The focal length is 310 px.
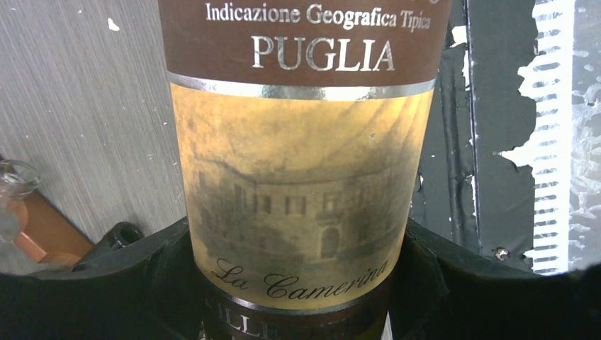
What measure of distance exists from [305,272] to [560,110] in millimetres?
246

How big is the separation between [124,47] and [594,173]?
37.4cm

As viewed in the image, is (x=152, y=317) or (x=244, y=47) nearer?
(x=244, y=47)

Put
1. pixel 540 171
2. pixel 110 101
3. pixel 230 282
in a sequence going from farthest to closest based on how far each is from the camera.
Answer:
pixel 110 101 → pixel 540 171 → pixel 230 282

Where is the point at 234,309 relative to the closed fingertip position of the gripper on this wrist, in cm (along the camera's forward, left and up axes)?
(-6.8, 1.5, -1.9)

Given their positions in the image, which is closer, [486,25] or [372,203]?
[372,203]

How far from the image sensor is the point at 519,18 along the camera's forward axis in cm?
20.5

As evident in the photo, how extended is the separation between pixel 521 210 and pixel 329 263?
23.7cm

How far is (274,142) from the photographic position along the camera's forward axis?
0.199ft

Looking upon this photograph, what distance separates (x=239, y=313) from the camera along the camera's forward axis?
81 millimetres

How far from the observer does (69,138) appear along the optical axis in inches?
10.46

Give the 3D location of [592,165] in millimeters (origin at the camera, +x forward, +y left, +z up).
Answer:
(226, -218, 5)

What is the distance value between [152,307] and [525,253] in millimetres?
282

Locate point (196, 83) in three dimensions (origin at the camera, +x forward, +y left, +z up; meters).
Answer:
(0.062, 0.021, 0.018)

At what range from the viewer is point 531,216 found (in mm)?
241

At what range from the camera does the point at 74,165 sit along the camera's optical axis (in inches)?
10.73

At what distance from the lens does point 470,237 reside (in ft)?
0.826

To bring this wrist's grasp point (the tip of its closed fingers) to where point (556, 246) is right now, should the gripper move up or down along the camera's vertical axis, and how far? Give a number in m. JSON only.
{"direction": "down", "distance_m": 0.043}

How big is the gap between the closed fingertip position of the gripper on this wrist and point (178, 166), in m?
0.155

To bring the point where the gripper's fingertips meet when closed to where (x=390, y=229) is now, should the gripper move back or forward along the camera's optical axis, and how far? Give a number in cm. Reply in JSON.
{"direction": "back", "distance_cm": 6.9}

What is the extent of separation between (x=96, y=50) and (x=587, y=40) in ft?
1.176

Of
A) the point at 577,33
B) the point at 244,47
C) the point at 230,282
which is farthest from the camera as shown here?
the point at 577,33

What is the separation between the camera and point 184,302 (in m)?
0.099

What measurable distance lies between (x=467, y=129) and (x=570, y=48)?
8.2 centimetres

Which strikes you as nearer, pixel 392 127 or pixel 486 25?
pixel 392 127

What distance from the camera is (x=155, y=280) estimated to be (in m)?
0.081

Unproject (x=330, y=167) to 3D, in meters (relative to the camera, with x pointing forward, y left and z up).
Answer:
(0.064, -0.006, 0.001)
